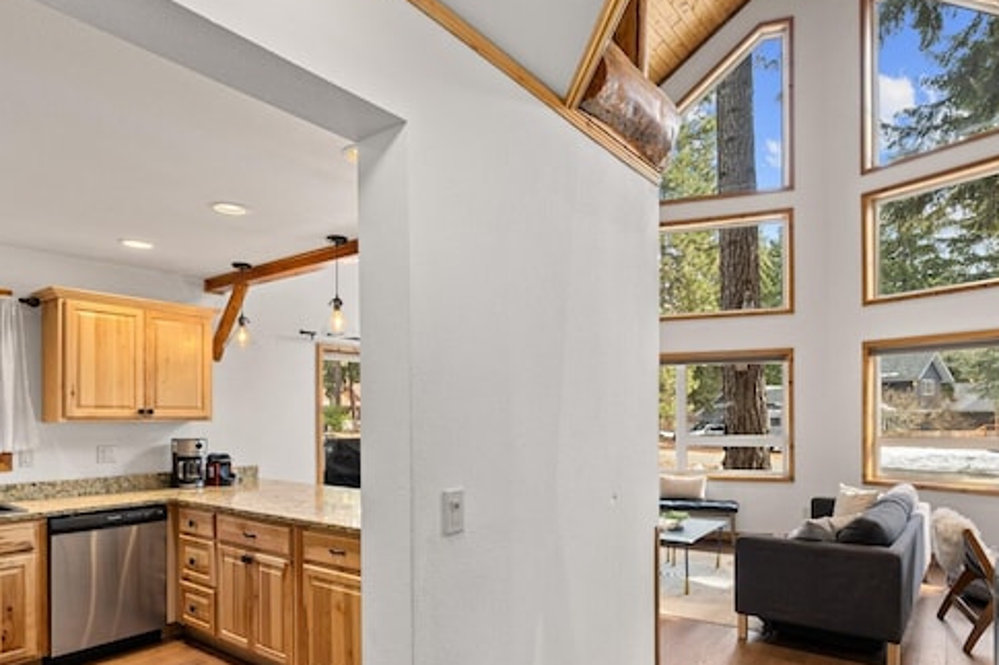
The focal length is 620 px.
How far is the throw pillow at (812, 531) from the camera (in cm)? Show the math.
Opposite edges: (788, 535), (836, 535)
True span ≈ 28.7 cm
Span in pixels = 836 - 788 = 48 px
Depth = focal length · true span / span in pixels = 620 · 28.7 / 48 = 370.7 cm
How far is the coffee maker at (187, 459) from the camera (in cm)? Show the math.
Opposite edges: (187, 437), (187, 486)
True span ≈ 33.4 cm
Span in pixels = 486 - 437 = 49 px
Depth = focal length · true span / span in pixels = 620 · 33.4 / 49 = 422.6 cm
